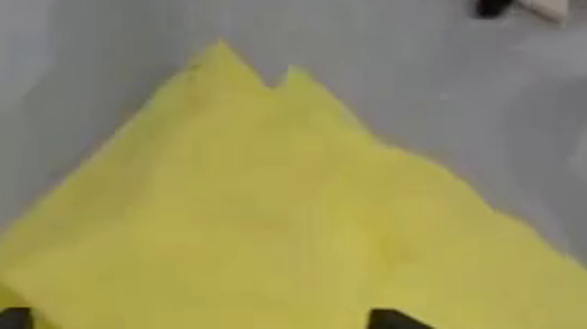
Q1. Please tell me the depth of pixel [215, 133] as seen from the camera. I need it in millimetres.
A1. 277

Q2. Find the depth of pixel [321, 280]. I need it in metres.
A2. 0.277

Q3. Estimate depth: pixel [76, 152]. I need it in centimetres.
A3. 24.7

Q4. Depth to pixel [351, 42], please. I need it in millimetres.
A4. 350

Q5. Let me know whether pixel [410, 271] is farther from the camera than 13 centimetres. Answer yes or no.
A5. Yes.

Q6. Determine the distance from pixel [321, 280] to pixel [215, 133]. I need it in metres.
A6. 0.071

